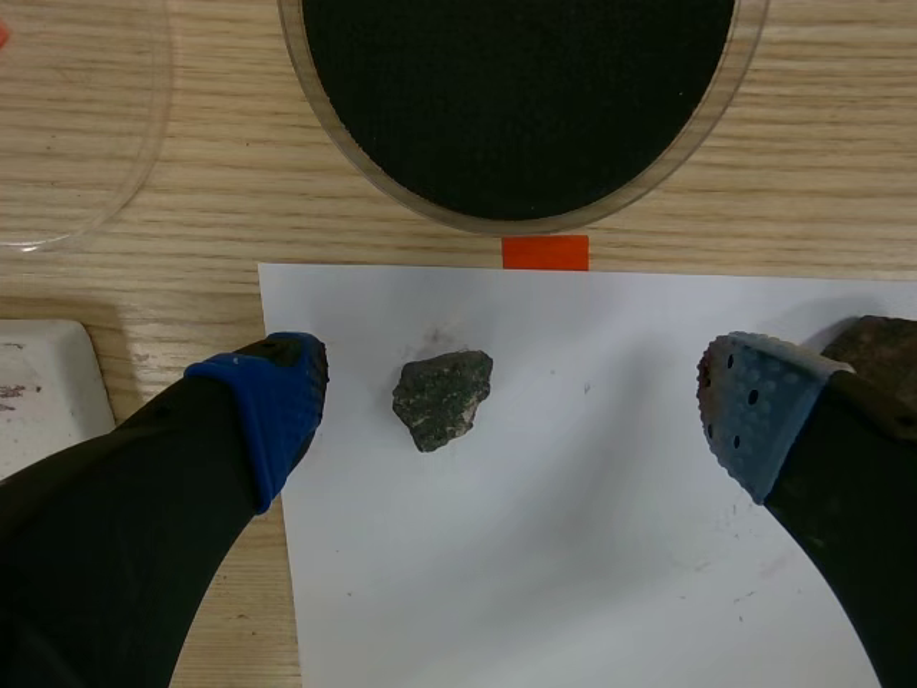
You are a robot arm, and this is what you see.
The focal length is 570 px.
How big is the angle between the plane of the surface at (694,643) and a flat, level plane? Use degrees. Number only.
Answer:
1
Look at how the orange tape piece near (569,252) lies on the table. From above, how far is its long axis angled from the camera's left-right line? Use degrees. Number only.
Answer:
0
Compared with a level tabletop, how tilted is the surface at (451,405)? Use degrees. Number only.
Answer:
17
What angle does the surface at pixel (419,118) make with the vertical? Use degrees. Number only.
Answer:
88
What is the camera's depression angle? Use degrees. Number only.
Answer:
69
